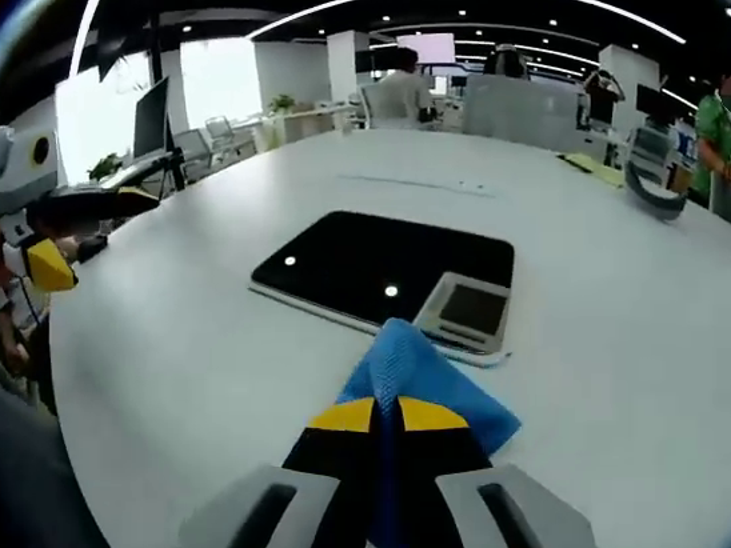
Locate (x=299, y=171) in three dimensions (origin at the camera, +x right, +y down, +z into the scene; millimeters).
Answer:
(-141, -220, 565)

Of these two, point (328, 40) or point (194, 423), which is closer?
point (194, 423)

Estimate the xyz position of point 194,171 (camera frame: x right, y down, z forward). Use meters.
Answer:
(-1.809, -1.080, 2.441)

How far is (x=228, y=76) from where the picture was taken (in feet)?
13.221

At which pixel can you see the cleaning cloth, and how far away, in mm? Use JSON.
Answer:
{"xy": [420, 376], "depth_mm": 117}

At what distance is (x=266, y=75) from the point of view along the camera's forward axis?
457.6 centimetres

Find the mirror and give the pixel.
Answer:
[376,264]

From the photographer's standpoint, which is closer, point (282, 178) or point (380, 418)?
point (380, 418)

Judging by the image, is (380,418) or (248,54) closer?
(380,418)

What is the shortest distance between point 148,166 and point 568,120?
134.7 centimetres

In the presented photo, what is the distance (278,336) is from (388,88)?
211.5 cm

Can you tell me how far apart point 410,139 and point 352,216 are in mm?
595

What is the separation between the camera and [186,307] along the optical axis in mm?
230

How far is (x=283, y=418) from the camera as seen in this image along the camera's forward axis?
146mm

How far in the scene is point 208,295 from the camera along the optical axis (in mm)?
243

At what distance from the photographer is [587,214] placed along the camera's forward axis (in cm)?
34.0

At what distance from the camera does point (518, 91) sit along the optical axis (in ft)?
2.514

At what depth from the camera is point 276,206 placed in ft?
1.335

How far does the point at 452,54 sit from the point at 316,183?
2.834 meters
